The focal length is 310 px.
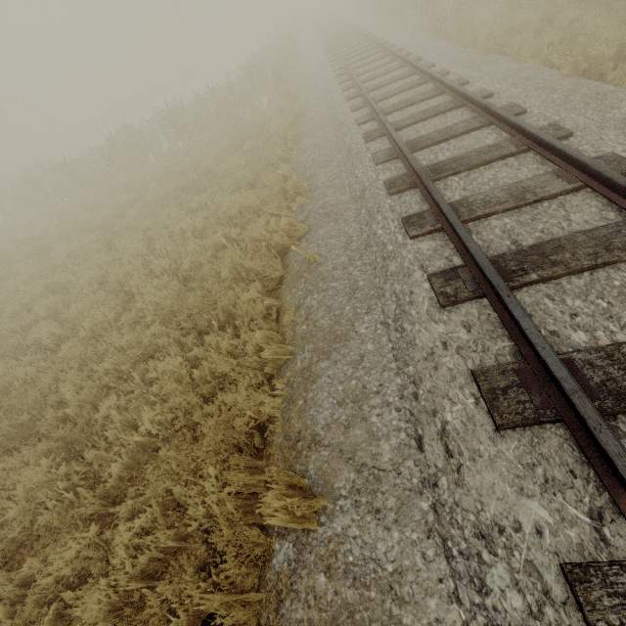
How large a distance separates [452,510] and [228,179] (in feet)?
29.7

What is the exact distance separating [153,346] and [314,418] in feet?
11.0

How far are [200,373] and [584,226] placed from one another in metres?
4.63

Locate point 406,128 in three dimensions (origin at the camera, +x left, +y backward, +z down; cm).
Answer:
(-189, -633, -373)

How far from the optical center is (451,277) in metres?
3.22

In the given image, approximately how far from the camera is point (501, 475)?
79.7 inches

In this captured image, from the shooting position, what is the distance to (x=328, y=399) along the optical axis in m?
2.99

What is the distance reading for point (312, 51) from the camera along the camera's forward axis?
20094 millimetres

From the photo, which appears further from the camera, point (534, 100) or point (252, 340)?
point (534, 100)

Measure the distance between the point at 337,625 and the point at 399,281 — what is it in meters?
2.92

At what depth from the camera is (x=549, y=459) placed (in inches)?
78.7

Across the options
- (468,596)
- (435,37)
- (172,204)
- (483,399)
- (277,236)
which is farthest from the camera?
(435,37)

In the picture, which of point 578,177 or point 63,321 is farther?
point 63,321

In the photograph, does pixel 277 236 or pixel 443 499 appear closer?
pixel 443 499

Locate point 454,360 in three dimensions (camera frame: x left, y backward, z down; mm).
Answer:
(-1202, -2662, 403)

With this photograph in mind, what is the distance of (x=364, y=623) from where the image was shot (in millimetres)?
1886

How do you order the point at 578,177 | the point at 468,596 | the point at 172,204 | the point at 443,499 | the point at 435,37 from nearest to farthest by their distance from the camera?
the point at 468,596 → the point at 443,499 → the point at 578,177 → the point at 172,204 → the point at 435,37

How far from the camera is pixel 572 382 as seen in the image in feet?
6.68

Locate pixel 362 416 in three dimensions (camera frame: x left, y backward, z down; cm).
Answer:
(-43, -275, 91)

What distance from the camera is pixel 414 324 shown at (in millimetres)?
3088

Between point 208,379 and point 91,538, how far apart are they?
1.82 m
